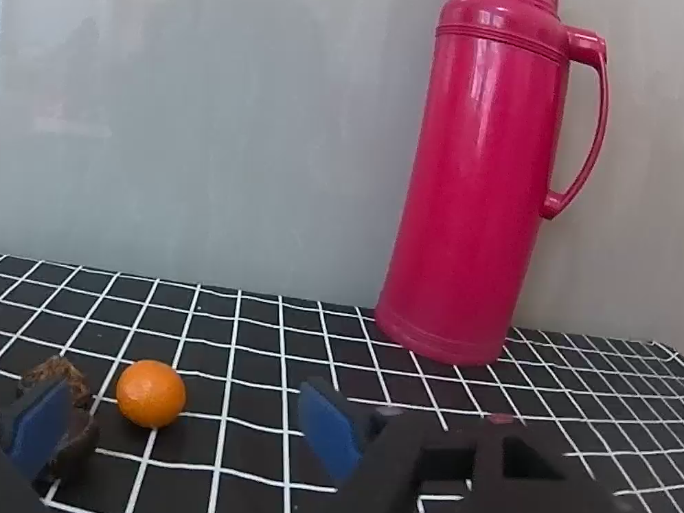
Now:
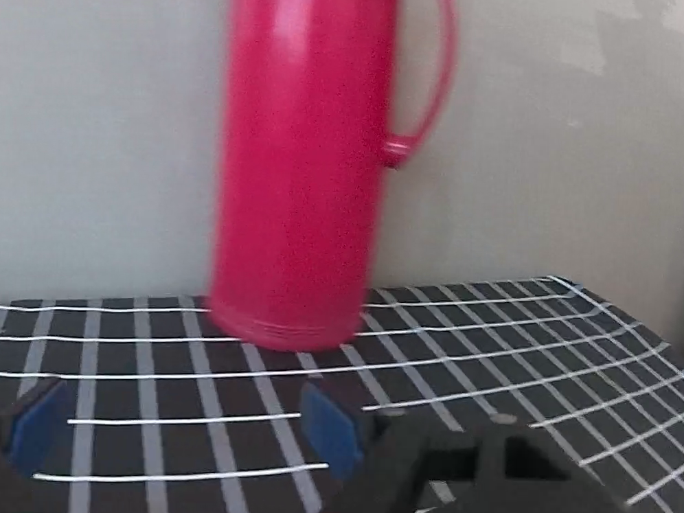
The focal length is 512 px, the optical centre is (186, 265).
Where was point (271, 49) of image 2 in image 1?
[462, 104]
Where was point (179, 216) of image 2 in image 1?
[360, 236]
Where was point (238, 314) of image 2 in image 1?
[409, 324]
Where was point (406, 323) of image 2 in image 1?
[537, 357]
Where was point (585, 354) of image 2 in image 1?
[675, 408]
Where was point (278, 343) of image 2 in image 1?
[438, 353]
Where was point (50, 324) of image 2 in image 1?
[239, 310]
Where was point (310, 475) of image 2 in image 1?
hidden
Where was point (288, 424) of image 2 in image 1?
[444, 416]
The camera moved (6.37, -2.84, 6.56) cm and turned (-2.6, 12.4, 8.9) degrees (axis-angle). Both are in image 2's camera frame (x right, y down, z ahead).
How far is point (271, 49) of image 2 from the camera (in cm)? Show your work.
Same point in image 1: (462, 104)
Lens distortion: too large to triangulate
Estimated depth ≈ 32.6 cm
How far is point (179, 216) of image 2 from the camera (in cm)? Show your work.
Same point in image 1: (360, 236)
Lens distortion: too large to triangulate
Estimated depth ≈ 45.8 cm
